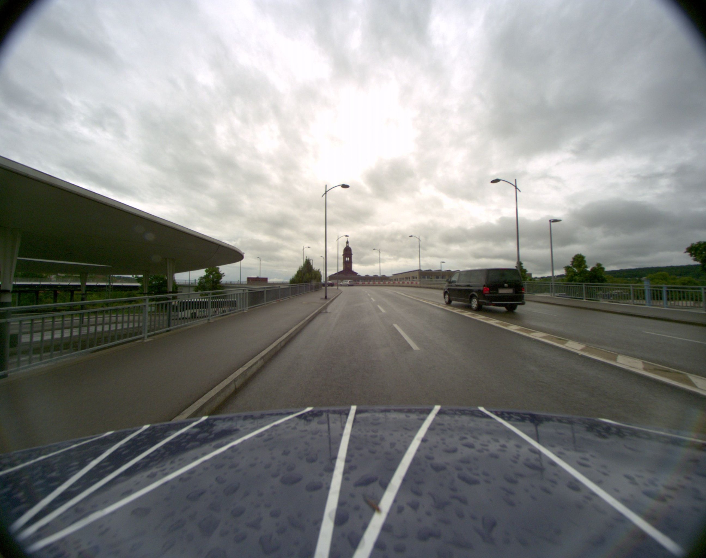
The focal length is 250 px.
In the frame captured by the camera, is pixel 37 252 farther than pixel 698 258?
Yes

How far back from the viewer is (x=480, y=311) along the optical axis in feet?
38.1

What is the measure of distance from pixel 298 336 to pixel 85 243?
14893 mm

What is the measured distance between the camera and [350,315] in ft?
38.1

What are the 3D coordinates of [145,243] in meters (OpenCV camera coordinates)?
(-11.93, -2.20, 14.15)

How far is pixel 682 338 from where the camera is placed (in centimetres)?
676

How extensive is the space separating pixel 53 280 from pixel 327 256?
8280 cm

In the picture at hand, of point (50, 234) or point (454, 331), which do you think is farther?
point (50, 234)

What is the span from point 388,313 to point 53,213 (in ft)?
44.9

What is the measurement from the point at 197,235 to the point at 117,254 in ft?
23.1

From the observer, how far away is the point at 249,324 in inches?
332

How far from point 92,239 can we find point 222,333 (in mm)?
11684

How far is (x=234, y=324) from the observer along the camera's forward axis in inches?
329

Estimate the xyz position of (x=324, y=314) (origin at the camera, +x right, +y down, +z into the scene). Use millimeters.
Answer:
(-1450, 1571, 12023)

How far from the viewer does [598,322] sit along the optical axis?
29.8 feet

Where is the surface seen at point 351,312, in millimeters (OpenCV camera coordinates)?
(-154, 1528, 12290)

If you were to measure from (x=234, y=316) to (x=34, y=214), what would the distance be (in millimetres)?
8030

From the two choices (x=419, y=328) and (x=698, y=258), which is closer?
(x=419, y=328)

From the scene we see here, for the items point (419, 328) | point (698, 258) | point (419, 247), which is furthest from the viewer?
point (419, 247)

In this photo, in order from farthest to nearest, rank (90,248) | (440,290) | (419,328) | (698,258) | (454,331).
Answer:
1. (440,290)
2. (90,248)
3. (698,258)
4. (419,328)
5. (454,331)

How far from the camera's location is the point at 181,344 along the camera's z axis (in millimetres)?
5864

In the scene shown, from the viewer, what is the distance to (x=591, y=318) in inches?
391

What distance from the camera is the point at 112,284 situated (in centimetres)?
5180
